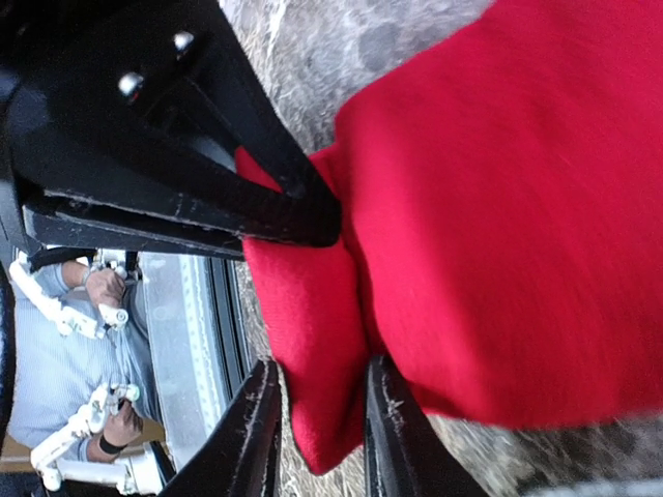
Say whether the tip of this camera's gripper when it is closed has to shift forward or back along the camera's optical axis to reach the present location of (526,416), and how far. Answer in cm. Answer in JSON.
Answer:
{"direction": "back", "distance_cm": 2.6}

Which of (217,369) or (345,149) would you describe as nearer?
(345,149)

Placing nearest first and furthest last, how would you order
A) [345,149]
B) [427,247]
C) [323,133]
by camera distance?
[427,247], [345,149], [323,133]

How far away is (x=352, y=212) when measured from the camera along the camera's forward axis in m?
0.090

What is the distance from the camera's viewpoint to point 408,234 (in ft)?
0.238

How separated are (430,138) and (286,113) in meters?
0.081

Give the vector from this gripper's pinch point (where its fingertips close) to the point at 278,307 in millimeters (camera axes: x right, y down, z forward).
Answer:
(-11, -16, 4)

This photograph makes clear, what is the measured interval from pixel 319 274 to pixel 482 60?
0.061 metres

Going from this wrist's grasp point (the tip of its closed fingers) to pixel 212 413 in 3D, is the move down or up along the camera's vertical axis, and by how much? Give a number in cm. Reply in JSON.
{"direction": "down", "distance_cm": 9.0}

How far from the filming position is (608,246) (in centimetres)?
4.3

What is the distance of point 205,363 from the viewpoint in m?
0.238

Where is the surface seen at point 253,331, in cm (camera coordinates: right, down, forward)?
(-3.3, 4.0, 16.8)

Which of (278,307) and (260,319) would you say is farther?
(260,319)

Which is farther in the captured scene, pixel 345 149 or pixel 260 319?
pixel 260 319

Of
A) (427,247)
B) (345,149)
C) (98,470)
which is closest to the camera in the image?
(427,247)

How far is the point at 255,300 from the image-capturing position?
0.536 ft

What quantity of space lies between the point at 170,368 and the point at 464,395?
1.328 ft

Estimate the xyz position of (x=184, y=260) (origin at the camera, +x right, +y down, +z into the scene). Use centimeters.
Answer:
(-11.0, 0.9, 27.3)

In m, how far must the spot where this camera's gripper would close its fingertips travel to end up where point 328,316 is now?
0.014

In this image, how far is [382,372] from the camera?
0.070m

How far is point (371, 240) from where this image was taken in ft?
0.276

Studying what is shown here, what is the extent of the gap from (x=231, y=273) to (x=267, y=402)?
0.131 metres

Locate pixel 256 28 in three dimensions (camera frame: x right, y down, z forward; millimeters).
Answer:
(-34, -116, 160)

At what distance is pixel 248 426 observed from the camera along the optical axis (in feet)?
0.176

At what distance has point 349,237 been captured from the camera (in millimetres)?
92

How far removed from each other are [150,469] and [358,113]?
96.7 centimetres

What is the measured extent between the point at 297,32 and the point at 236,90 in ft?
0.212
